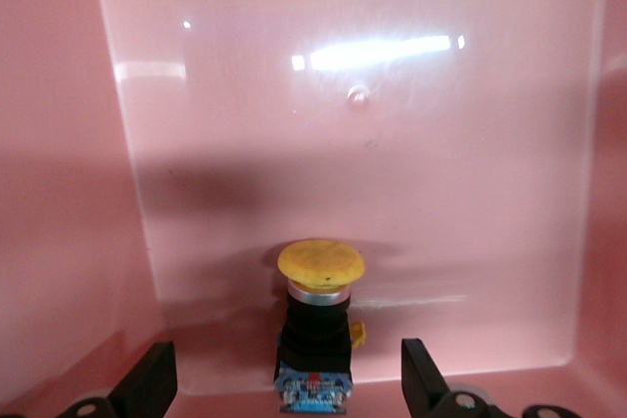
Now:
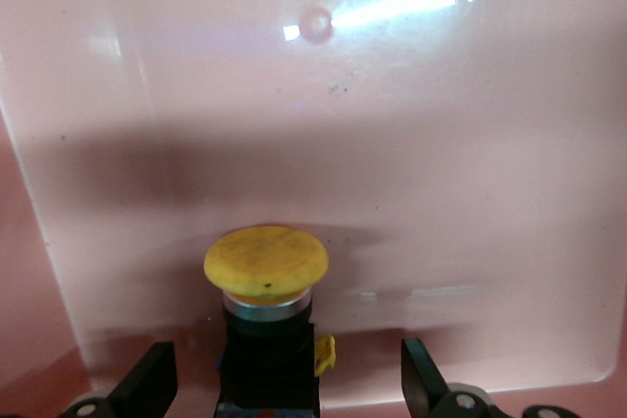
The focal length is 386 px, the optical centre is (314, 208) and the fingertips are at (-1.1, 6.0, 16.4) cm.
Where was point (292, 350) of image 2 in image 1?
[335, 330]
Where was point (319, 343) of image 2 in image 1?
[353, 326]
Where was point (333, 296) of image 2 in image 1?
[364, 292]
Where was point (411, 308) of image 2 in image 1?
[421, 304]
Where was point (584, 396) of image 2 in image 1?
[550, 377]
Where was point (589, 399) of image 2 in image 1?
[554, 379]
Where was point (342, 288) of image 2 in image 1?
[370, 286]
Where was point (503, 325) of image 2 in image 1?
[487, 320]
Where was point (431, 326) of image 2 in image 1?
[435, 319]
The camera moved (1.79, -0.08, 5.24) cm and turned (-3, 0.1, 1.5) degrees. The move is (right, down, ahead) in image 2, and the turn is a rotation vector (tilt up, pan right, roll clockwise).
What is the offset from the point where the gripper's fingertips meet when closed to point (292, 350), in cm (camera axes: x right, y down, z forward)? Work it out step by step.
Match in image 1: (335, 330)
Lens distortion: small
Corrected for the turn = (335, 330) rotated by (3, -0.1, -1.5) degrees = (337, 308)
Shift in x = 337 - 292 = 45 px
Pixels from centre = 337 - 314 = 23 px
Depth = (focal length × move right - pixels from centre × move ahead) / shift = (386 × 1.79 - 23 × 5.24) / 45 = (690.94 - 120.52) / 45 = 570.42 / 45 = 12.7 cm
Right of the camera = (x - centre x) × depth / focal length = (292 - 314) × 12.7 / 386 = -0.7 cm
Down from the camera = (y - centre y) × depth / focal length = (350 - 208) × 12.7 / 386 = 4.7 cm
From the fingertips = (right, down, depth) - fingertips = (-0.7, 4.7, 12.7) - (-1.1, 6.0, 16.4) = (0.4, -1.3, -3.7) cm
Between the fingers? maybe
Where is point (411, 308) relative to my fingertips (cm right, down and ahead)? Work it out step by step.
Match in image 1: (421, 304)
Lens distortion: small
Corrected for the turn = (421, 304) rotated by (3, -0.1, -1.5) degrees = (421, 280)
Shift in y = 280 - 308 = -28 px
Pixels from centre = 280 - 208 = 72 px
Depth = (focal length × move down - pixels from centre × move ahead) / shift = (386 × (-0.08) - 72 × 5.24) / (-28) = (-30.88 - 377.28) / (-28) = -408.16 / (-28) = 14.6 cm
Right of the camera = (x - centre x) × depth / focal length = (411 - 314) × 14.6 / 386 = 3.7 cm
Down from the camera = (y - centre y) × depth / focal length = (308 - 208) × 14.6 / 386 = 3.8 cm
From the fingertips = (right, down, depth) - fingertips = (3.7, 3.8, 14.6) - (-1.1, 6.0, 16.4) = (4.8, -2.2, -1.8) cm
Between the fingers? no
